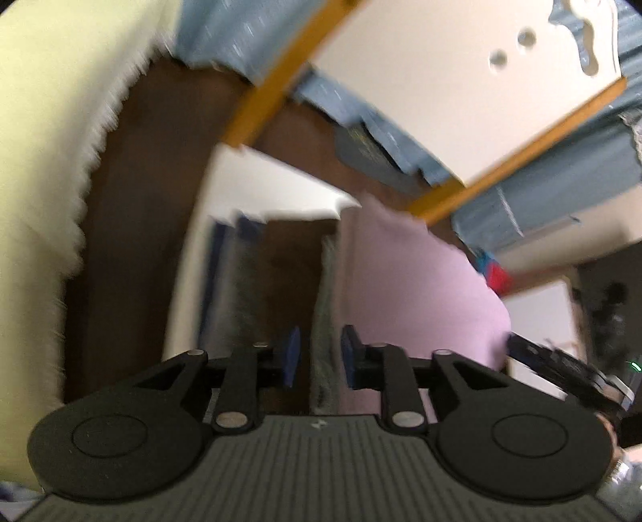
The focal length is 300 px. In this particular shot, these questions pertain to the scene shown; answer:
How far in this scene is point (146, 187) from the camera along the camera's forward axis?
0.664m

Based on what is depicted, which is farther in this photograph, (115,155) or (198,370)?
(115,155)

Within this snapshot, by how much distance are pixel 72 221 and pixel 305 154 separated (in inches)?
35.00

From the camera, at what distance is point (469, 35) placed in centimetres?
23.1

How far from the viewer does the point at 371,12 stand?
216mm

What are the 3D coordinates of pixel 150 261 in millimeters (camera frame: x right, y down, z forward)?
(-409, -9, 628)

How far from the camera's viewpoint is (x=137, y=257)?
60.9 centimetres

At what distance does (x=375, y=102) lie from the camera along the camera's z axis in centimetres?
33.0

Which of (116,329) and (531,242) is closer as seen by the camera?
(116,329)

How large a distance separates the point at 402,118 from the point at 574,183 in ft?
5.218

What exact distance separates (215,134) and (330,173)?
0.464 metres

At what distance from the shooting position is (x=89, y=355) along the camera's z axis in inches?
18.49

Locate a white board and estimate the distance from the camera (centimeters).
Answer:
(235,184), 34.8 centimeters

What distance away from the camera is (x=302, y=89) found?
105.9 centimetres

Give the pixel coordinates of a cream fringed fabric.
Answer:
[44,140]

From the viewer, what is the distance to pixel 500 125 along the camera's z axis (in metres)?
0.351

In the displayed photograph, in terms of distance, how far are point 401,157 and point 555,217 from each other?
0.956 meters

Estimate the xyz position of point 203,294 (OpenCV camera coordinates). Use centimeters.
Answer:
(-11.9, 2.8, 28.1)

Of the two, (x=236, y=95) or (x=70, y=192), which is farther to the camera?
(x=236, y=95)
